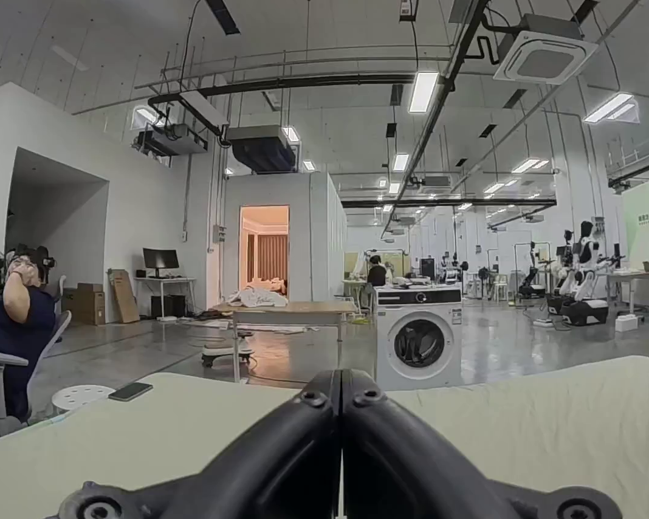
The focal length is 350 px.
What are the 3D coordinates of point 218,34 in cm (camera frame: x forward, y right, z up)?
(536.2, -206.7, 418.7)

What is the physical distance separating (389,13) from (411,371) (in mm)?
5675

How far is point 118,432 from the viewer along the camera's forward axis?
27.88 inches

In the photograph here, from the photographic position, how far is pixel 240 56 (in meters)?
6.089

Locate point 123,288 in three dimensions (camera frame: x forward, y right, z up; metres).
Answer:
(5.167, -3.372, -0.561)

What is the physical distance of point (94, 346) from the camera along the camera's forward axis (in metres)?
3.473

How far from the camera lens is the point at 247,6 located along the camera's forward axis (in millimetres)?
4684

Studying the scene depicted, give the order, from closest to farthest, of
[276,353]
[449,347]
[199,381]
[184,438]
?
[184,438] → [199,381] → [449,347] → [276,353]

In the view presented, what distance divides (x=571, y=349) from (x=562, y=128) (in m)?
5.484

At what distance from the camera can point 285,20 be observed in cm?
509.2

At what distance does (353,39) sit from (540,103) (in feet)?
13.452

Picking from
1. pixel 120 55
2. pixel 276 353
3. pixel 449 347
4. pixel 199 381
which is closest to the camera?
pixel 199 381

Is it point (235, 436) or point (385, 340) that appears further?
point (385, 340)

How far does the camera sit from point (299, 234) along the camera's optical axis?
7401 mm

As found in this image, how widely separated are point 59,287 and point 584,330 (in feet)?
18.364

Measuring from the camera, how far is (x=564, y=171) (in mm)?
6177

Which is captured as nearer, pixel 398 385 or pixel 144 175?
pixel 398 385

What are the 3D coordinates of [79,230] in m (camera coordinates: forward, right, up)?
(4.944, -4.192, 0.396)

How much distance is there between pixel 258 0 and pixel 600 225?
8.018 meters

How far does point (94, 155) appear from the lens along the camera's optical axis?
458.1cm

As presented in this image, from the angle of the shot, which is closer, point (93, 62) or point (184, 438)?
point (184, 438)

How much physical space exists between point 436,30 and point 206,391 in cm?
666.1

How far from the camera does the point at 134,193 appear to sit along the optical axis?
5.633m
